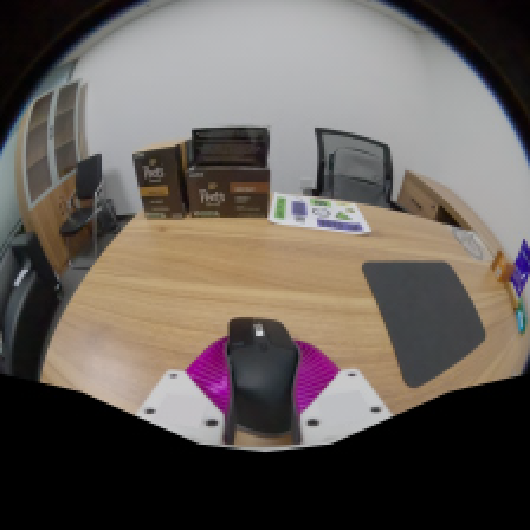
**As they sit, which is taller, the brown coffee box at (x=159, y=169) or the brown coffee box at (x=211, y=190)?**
brown coffee box at (x=159, y=169)

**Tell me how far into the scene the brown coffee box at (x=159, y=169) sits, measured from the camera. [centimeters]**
30.4

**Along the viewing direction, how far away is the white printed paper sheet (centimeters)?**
41.4

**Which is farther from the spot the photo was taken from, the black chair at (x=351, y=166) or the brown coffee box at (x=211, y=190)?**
black chair

